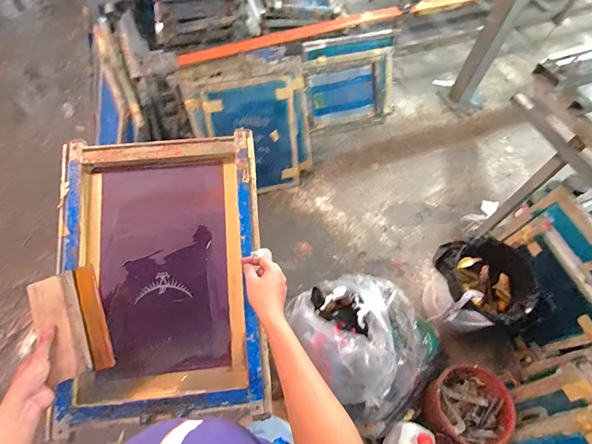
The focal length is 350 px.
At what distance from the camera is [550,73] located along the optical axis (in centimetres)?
107.0

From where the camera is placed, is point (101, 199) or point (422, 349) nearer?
point (101, 199)

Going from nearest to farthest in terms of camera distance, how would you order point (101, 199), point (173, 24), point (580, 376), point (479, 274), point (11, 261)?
point (101, 199) → point (580, 376) → point (479, 274) → point (11, 261) → point (173, 24)

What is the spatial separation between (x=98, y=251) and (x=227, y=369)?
34.8cm

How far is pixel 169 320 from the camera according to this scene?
683 mm

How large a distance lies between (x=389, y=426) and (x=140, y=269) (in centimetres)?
104.7

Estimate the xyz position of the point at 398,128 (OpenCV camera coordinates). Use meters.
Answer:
(0.583, -0.533, 1.983)

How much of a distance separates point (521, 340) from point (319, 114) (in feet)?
4.625

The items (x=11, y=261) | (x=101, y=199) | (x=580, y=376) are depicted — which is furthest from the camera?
(x=11, y=261)

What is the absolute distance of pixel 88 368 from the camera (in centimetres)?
58.0

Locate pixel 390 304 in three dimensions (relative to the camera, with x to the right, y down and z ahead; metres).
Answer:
(0.368, 0.321, 1.352)

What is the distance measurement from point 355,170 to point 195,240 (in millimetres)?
1294

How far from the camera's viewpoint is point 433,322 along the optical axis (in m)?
1.304

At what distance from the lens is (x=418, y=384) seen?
1.246 m

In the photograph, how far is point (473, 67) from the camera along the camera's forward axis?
6.098 feet

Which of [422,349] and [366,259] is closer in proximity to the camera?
[422,349]

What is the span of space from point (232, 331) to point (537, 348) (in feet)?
3.884

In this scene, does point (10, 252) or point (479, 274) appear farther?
point (10, 252)

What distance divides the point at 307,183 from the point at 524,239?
96.8 centimetres

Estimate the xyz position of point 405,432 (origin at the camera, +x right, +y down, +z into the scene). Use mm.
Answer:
(351, 676, 1114)

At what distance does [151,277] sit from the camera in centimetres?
69.9

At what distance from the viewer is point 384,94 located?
196.3 cm

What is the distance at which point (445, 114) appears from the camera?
6.710 ft
